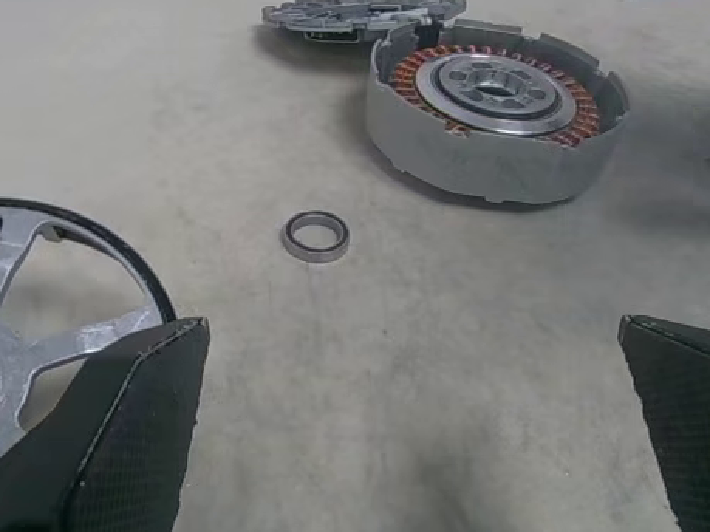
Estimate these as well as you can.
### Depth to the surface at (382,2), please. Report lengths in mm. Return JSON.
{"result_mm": 261}

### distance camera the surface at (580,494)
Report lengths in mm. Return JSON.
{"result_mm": 115}

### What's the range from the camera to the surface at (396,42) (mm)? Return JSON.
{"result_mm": 211}

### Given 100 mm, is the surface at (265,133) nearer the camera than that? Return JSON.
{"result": false}

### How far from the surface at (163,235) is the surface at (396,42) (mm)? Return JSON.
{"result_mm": 109}

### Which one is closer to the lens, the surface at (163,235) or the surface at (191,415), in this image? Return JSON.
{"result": "surface at (191,415)"}

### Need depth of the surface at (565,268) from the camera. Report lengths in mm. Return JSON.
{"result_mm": 163}

